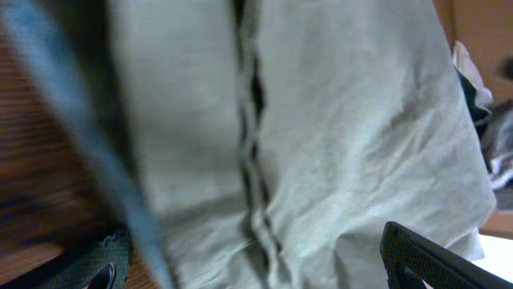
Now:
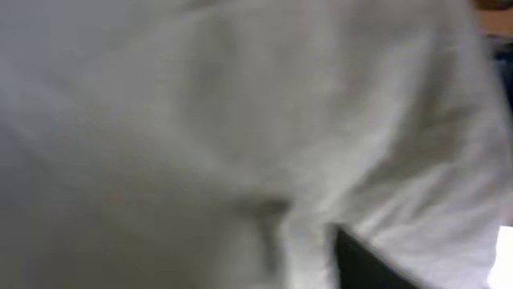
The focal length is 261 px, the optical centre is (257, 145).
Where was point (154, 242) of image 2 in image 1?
on the gripper
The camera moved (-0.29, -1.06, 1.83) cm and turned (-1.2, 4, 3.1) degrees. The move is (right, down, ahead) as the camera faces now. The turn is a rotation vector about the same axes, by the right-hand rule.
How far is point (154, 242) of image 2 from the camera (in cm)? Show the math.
Match in image 1: it moves with the camera, so can't triangulate
Depth by eye: about 7.8 cm
